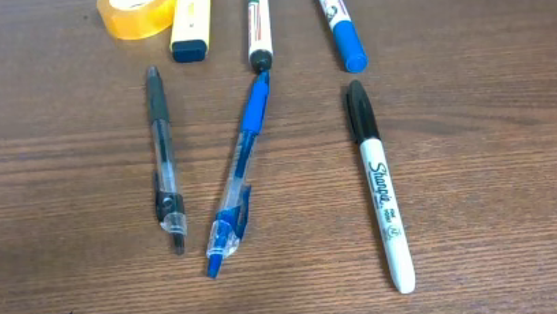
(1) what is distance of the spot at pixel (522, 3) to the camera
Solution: Its depth is about 33.8 cm.
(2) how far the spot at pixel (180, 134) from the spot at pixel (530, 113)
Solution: Estimated: 21.3 cm.
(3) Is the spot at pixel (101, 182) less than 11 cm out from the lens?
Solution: no
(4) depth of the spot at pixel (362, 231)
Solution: Roughly 22.3 cm from the viewpoint.
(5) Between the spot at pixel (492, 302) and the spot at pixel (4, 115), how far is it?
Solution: The distance is about 30.4 cm.
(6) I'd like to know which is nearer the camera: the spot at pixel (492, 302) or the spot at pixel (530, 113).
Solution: The spot at pixel (492, 302) is closer.
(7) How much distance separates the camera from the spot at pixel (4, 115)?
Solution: Depth: 28.9 cm.
